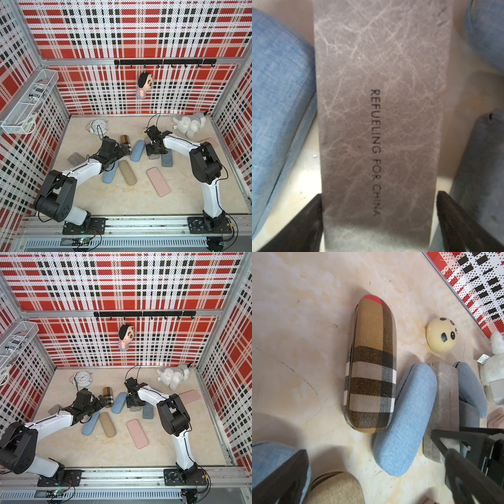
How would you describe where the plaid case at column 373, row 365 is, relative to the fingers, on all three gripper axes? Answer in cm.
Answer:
0.3 cm to the left, 2.7 cm up, 8.2 cm forward
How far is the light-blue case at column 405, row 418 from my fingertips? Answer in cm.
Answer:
9.6 cm
